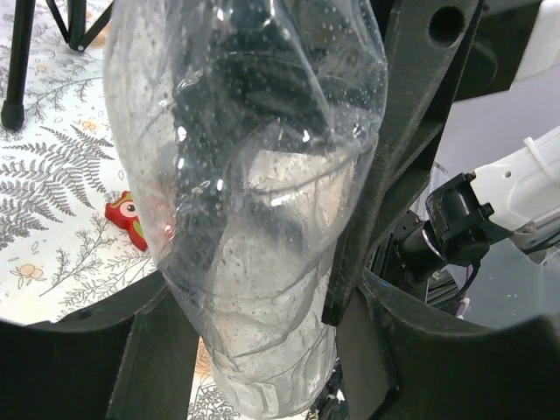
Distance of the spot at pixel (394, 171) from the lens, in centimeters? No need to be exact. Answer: The camera is 10 cm from the spot at pixel (394, 171).
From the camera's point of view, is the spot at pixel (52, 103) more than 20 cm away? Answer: Yes
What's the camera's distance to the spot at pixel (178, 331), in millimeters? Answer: About 102 mm.
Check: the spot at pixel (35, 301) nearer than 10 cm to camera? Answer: No
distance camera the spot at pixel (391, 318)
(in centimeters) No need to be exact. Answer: Around 8 cm.
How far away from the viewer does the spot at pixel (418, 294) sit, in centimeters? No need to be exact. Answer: It's about 46 cm away.
